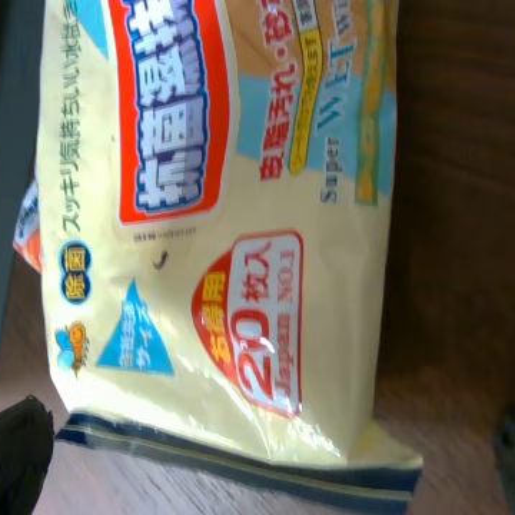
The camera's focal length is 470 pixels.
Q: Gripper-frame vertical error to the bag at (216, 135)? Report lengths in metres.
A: up 0.050 m
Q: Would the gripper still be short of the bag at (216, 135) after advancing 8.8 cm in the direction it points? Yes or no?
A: no
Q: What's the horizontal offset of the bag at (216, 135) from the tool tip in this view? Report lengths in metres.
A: left 0.014 m
